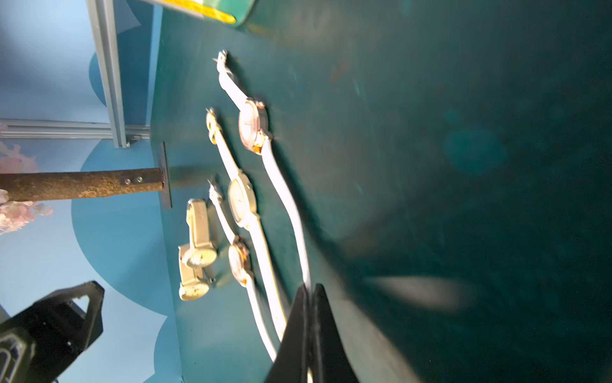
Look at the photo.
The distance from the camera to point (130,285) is 0.620 meters.
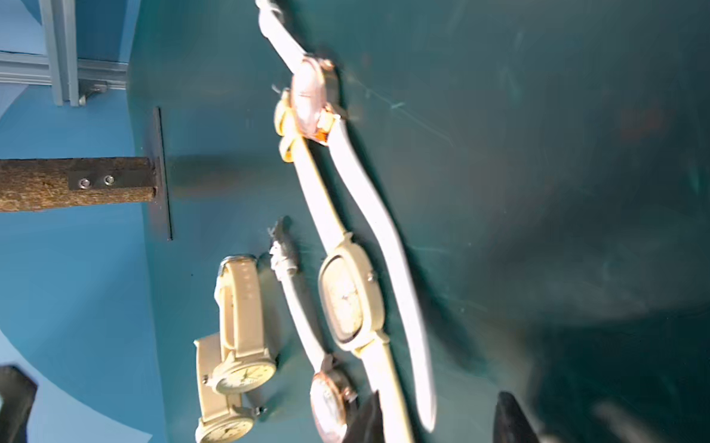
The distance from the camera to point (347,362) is 0.173 meters.
